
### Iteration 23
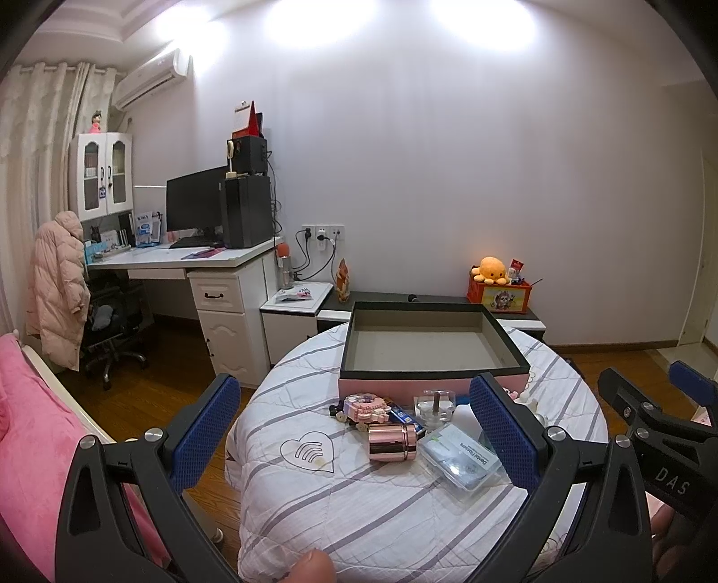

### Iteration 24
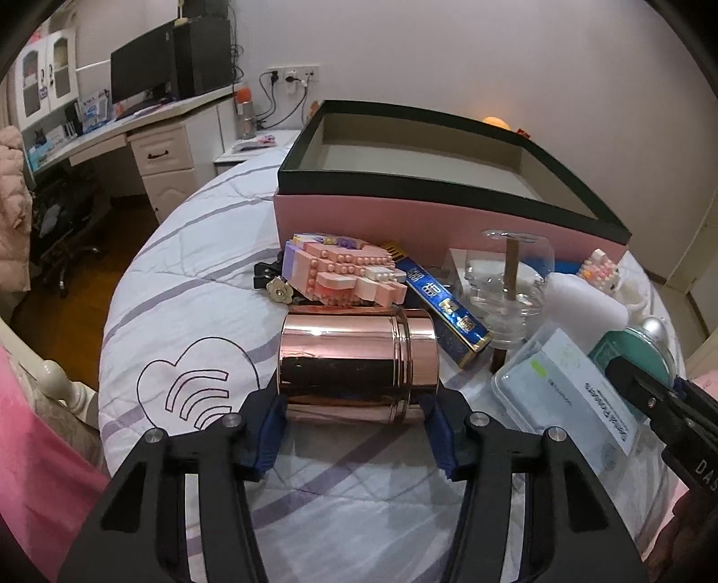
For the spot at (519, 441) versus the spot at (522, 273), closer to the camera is the spot at (519, 441).
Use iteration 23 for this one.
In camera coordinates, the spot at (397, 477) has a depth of 25 cm.
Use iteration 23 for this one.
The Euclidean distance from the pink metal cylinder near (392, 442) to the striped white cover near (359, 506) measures 8 cm.

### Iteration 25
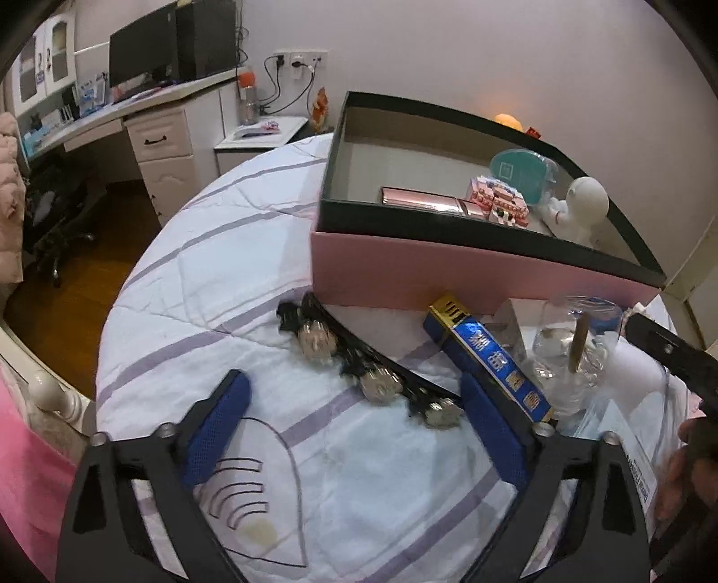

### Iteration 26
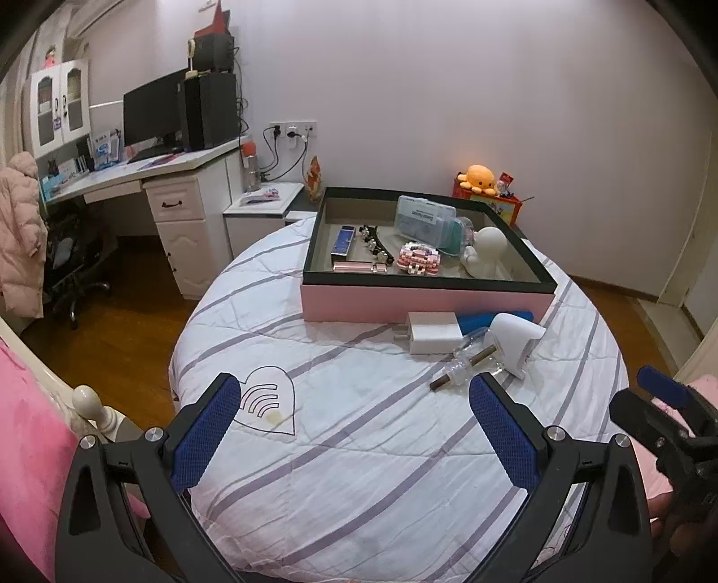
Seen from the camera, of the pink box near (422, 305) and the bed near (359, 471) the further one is the pink box.
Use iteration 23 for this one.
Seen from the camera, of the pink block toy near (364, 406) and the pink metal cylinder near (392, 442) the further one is the pink block toy.
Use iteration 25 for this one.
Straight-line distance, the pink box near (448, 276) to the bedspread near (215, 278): 12 cm.
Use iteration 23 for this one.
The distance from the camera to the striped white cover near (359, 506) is 22 cm.
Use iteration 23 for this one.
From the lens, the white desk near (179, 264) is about 117 cm away.
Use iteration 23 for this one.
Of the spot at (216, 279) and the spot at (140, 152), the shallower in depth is the spot at (216, 279).
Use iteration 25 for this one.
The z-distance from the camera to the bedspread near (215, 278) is 14 cm.
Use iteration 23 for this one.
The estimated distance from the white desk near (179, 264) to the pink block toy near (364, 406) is 125 cm.
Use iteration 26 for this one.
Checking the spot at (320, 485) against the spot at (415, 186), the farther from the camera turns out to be the spot at (415, 186).
